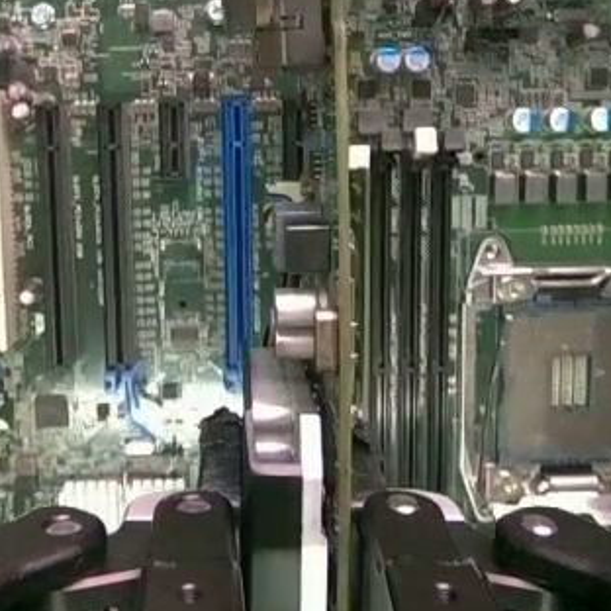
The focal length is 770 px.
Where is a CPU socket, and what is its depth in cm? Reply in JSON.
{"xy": [568, 410], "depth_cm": 27.0}
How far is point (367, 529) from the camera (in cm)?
10.2
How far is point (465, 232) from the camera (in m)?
0.265
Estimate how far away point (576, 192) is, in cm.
25.9
